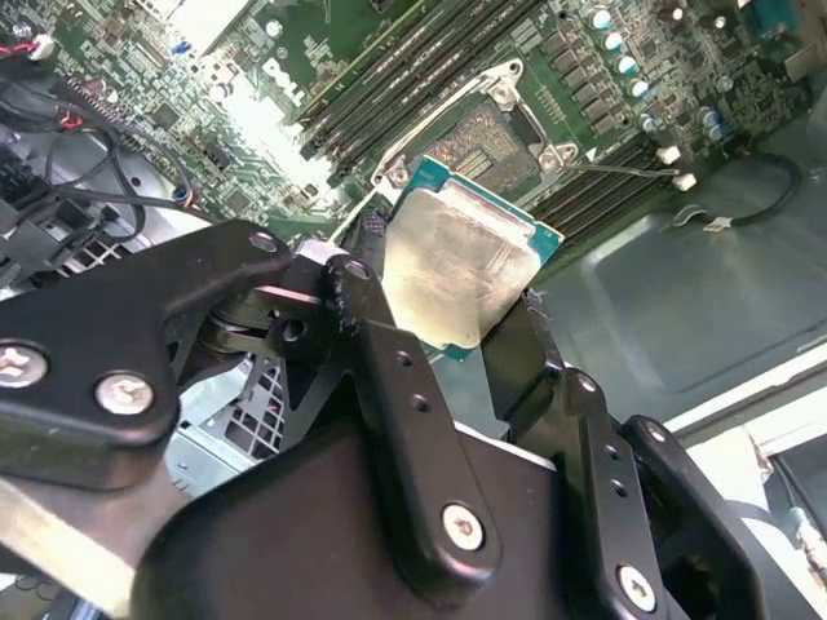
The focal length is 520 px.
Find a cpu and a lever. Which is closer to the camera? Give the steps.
Cpu: pixel (459, 258), depth ≈ 14.0 cm
Lever: pixel (620, 168), depth ≈ 29.0 cm
Compare the depths: 14.0 < 29.0
Closer to the camera: cpu
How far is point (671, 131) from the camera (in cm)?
28.0
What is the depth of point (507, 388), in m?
0.135
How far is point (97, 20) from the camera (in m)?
0.255
